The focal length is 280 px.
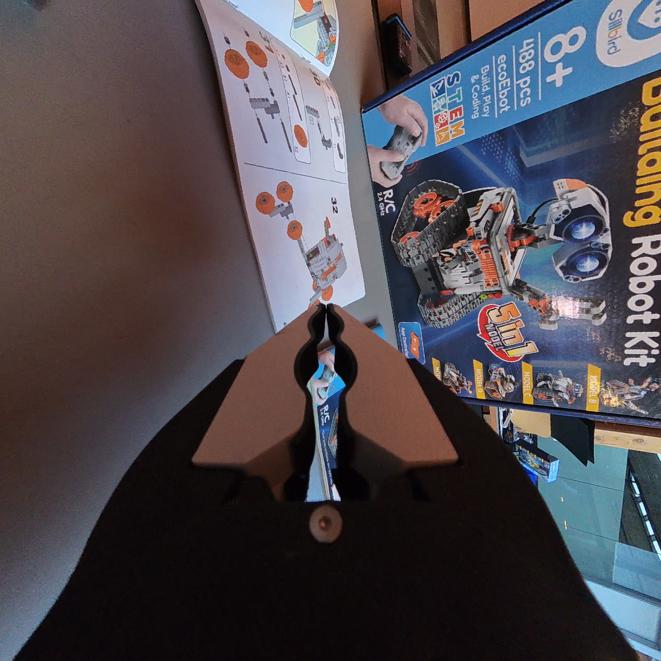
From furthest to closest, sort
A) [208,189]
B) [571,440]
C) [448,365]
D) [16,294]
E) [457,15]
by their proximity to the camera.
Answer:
[457,15], [571,440], [448,365], [208,189], [16,294]

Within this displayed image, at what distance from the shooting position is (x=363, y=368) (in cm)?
9.2

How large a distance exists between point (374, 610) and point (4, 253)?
5.22 inches

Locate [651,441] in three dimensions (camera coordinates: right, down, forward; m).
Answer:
(2.537, 0.875, 2.191)

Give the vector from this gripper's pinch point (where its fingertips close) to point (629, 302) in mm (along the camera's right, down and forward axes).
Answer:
(232, -8, 61)

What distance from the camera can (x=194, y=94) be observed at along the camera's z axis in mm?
136

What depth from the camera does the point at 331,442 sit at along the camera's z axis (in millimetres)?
219

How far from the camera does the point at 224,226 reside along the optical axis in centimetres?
14.9

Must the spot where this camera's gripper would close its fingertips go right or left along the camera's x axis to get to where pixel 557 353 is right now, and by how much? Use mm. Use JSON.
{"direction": "right", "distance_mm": 207}

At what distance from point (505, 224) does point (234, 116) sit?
0.733 feet

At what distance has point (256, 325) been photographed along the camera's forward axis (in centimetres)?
16.5

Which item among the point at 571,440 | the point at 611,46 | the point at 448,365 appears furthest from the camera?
the point at 571,440

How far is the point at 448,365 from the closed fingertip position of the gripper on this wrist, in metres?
0.214

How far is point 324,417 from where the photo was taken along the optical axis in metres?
0.210

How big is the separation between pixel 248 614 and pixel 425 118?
322 mm

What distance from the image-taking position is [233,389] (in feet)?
0.276

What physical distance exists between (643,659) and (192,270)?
8.185 m

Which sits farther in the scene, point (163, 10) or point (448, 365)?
point (448, 365)

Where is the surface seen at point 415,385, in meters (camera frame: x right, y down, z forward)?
(0.026, 0.017, 0.085)

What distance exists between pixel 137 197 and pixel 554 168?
278mm

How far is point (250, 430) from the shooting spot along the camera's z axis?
2.81 inches

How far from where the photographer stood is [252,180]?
16.1cm

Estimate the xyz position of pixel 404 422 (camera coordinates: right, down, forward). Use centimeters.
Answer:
(2.0, 2.4, 7.3)

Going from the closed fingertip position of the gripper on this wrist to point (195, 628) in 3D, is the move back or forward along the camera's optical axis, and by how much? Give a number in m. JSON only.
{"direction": "back", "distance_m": 0.114}

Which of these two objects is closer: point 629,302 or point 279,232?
point 279,232

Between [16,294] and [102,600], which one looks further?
[16,294]

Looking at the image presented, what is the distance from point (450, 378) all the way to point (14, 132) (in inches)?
13.69
